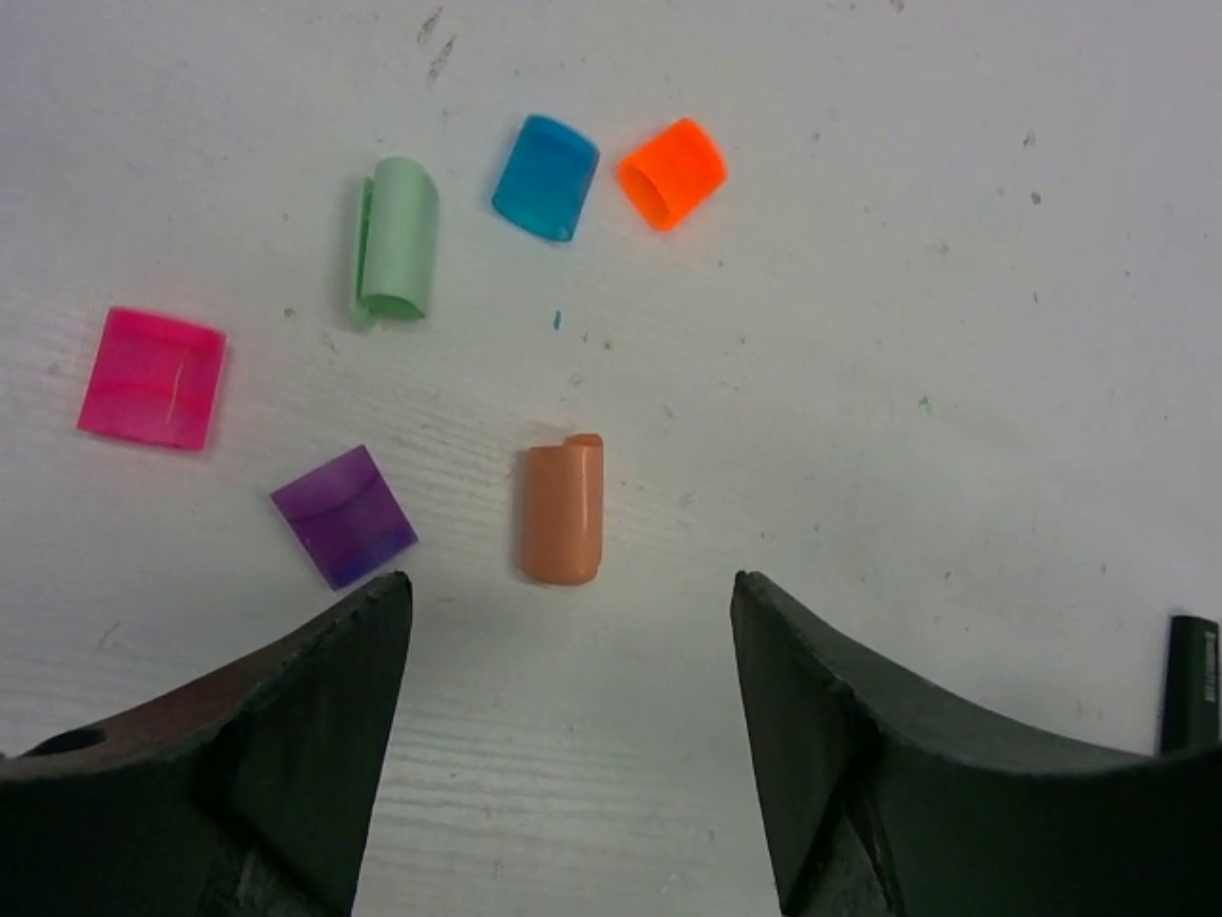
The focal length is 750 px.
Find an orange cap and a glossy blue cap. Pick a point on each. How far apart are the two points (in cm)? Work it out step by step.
Orange cap: at (562, 539), depth ≈ 21.1 cm
Glossy blue cap: at (554, 161), depth ≈ 22.4 cm
Gap in the image plane ≈ 11.2 cm
Depth gap = 22.4 - 21.1 = 1.3 cm
Total distance = √(gap in the image plane² + depth gap²) = √(11.2² + 1.3²) = 11.3 cm
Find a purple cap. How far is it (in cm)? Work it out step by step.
Location: (346, 516)
Edges: (302, 543), (390, 492)
Size in pixels = √((390 - 302)² + (543 - 492)²) = 102 px
Physical size ≈ 2.5 cm
Distance from the camera = focal length · physical size / size in pixels = 750 · 2.5 / 102 = 18.4 cm
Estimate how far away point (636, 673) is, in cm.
23.8
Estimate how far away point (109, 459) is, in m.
0.181
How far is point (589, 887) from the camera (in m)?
0.226
